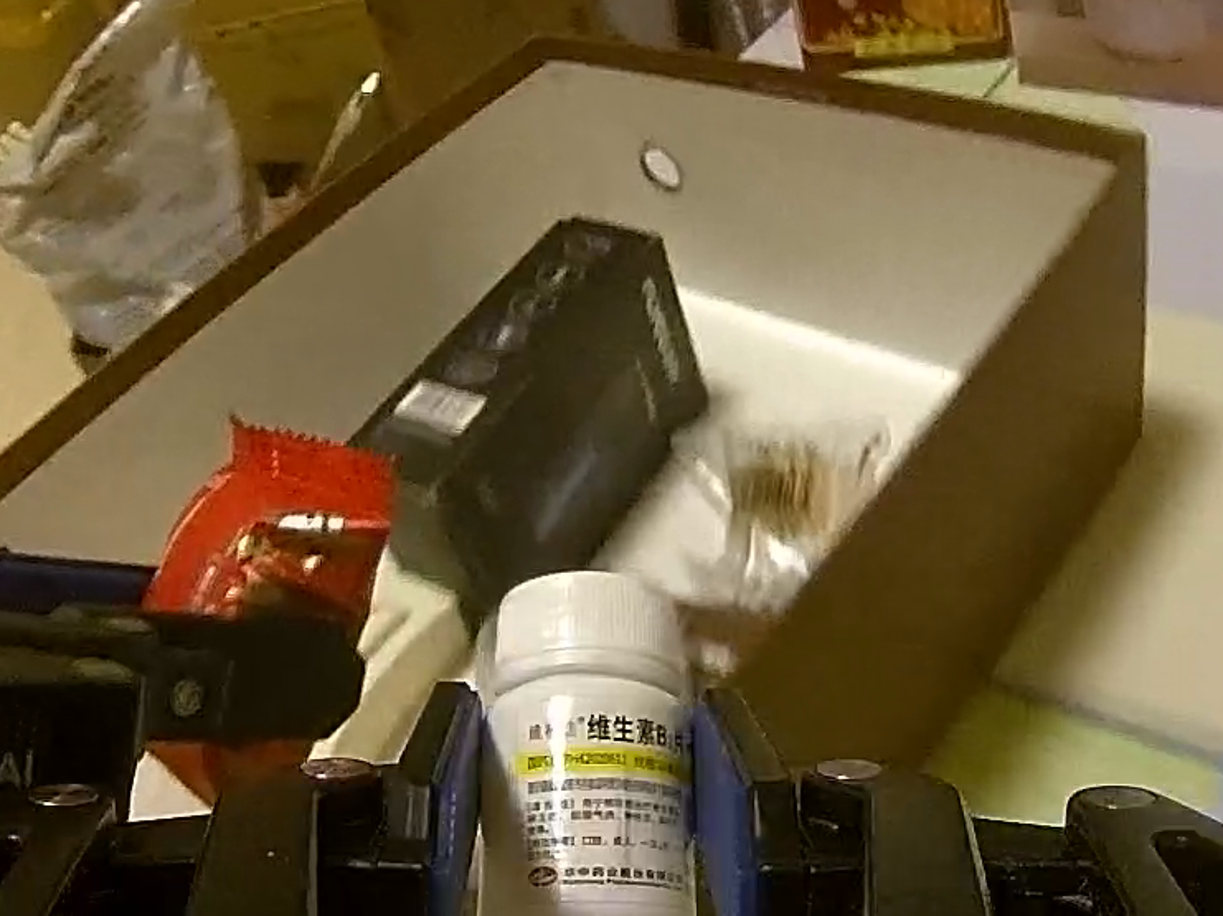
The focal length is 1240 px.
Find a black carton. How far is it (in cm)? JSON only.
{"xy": [547, 406], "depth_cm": 37.8}
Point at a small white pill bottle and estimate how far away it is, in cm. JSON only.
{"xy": [583, 817], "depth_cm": 12.6}
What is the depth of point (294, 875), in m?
0.08
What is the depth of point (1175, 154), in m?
0.49
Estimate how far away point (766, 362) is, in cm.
46.2
